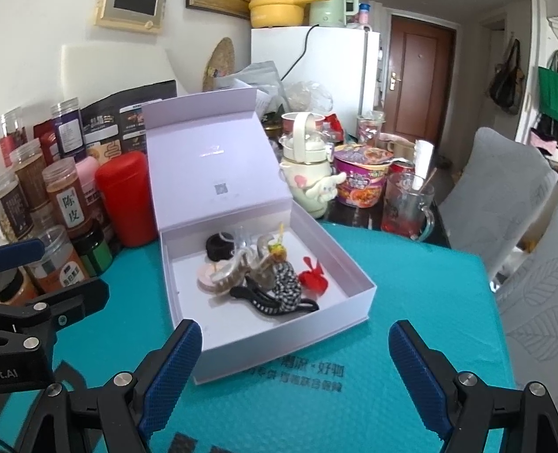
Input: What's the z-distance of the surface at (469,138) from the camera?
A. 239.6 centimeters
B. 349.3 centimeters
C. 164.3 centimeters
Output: A
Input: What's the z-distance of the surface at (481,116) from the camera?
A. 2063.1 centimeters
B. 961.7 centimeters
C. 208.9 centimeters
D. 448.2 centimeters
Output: C
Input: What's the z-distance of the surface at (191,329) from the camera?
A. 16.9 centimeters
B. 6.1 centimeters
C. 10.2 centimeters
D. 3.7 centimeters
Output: C
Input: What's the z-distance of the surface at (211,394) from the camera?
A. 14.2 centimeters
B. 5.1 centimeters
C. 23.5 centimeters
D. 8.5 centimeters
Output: C
